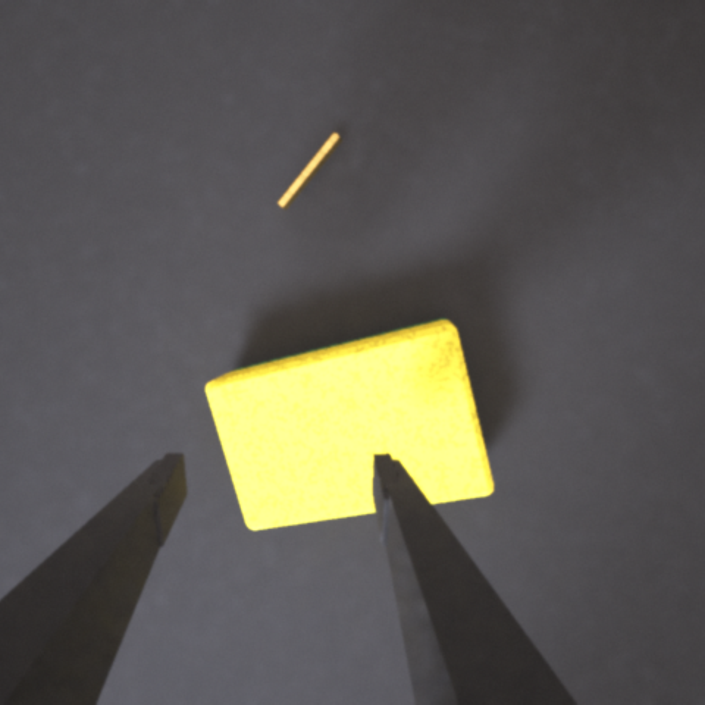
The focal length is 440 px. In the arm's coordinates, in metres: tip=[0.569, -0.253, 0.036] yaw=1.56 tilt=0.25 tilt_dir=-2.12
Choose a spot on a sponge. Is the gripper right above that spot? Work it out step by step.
Sponge: pixel (347, 416)
Going straight down, the gripper lands at: (303, 438)
Offset right in the image ~ 0.016 m
Offset up in the image ~ 0.009 m
Image right, in the arm's axes = (cos(yaw), sin(yaw)) = (cos(1.56), sin(1.56)) = (0.011, 1.000)
Image up, in the arm's axes = (-sin(yaw), cos(yaw)) = (-1.000, 0.011)
Move = offset right * image right + offset up * image up = 0.016 * (0.011, 1.000) + 0.009 * (-1.000, 0.011) = (-0.009, 0.016) m
Goal = tip + move = (0.569, -0.253) + (-0.009, 0.016) = (0.560, -0.237) m
Distance to move = sqrt((-0.009)**2 + 0.016**2) = 0.018 m
Lined up (within 0.02 m)? 0.018 < 0.02, so yes
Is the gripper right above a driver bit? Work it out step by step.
Driver bit: pixel (310, 171)
Going straight down, the gripper lands at: (303, 438)
Offset right in the image ~ -0.002 m
Offset up in the image ~ 0.092 m
Image right, in the arm's axes = (cos(yaw), sin(yaw)) = (cos(1.56), sin(1.56)) = (0.011, 1.000)
Image up, in the arm's axes = (-sin(yaw), cos(yaw)) = (-1.000, 0.011)
Move = offset right * image right + offset up * image up = -0.002 * (0.011, 1.000) + 0.092 * (-1.000, 0.011) = (-0.092, -0.001) m
Goal = tip + move = (0.569, -0.253) + (-0.092, -0.001) = (0.477, -0.254) m
Distance to move = sqrt((-0.092)**2 + (-0.001)**2) = 0.092 m
Lined up (within 0.02 m)? 0.092 >= 0.02, so no
